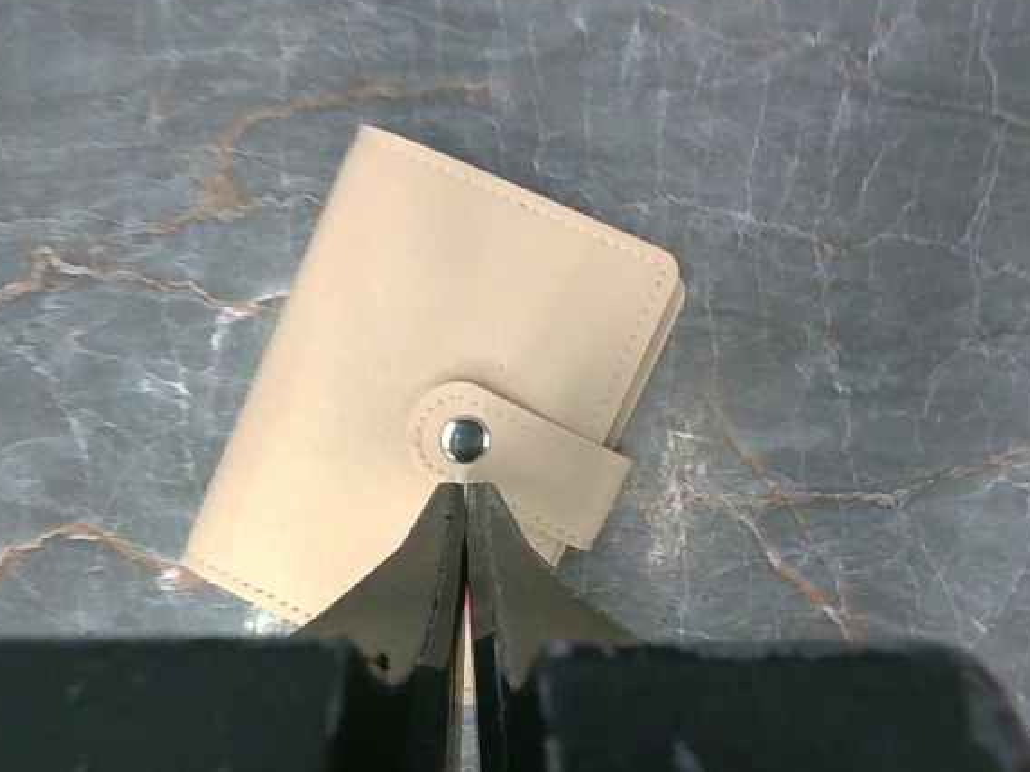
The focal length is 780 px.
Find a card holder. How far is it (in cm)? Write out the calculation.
Position in the image: (480, 309)
Edge pixels: (267, 346), (617, 490)
Size in pixels = √((617 - 267)² + (490 - 346)²) = 378 px
Real size ≈ 8.5 cm
Distance from the camera = focal length · real size / size in pixels = 780 · 8.5 / 378 = 17.5 cm
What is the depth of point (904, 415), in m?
0.17
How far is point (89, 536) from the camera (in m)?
0.19
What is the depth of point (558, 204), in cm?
16.7
